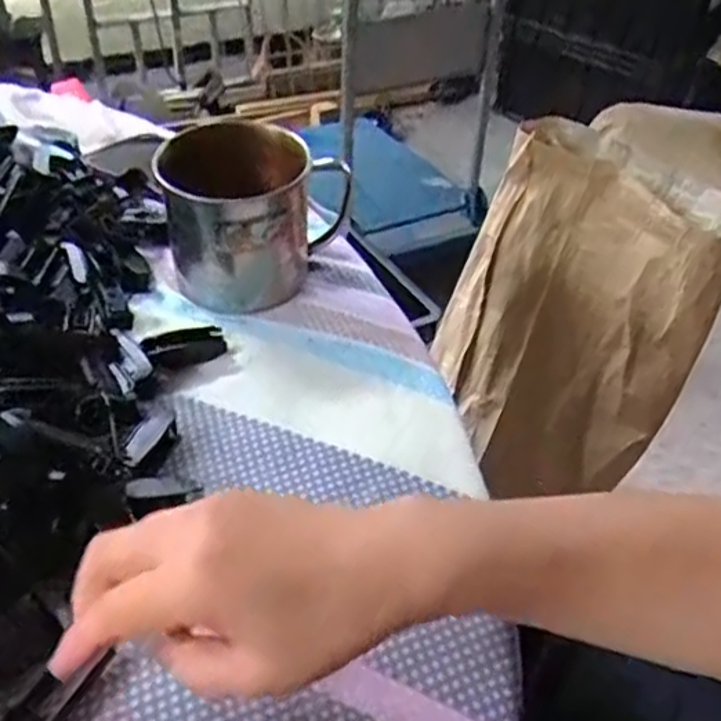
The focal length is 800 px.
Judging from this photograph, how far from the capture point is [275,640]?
0.272 m

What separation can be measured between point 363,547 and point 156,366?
219mm

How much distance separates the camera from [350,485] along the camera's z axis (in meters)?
0.404

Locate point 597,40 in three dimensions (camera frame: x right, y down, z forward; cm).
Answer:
(73.6, -99.4, 248.9)

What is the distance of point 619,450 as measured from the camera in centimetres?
116.8

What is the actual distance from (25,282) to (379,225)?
1.582 metres

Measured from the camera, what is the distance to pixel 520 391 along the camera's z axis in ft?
3.764

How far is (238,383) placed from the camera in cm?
45.8

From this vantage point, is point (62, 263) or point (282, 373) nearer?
point (282, 373)

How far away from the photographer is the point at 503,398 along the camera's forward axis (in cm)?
114.7

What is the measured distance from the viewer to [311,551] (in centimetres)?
28.3

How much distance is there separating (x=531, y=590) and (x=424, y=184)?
1670 mm

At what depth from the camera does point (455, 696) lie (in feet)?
1.058

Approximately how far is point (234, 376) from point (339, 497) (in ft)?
0.348

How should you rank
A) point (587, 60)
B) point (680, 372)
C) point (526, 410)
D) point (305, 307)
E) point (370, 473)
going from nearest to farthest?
point (370, 473) < point (305, 307) < point (680, 372) < point (526, 410) < point (587, 60)

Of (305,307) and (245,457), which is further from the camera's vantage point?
(305,307)

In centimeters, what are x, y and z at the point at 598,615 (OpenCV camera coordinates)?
(9.8, 10.5, 32.8)

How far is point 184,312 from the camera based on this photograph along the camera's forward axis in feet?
1.680

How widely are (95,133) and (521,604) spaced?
0.575 meters

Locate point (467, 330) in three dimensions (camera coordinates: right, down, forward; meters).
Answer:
(0.154, -0.043, 1.154)

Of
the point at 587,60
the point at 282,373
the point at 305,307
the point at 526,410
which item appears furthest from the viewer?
the point at 587,60

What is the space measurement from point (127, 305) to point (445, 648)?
28.8cm

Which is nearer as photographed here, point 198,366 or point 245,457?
point 245,457
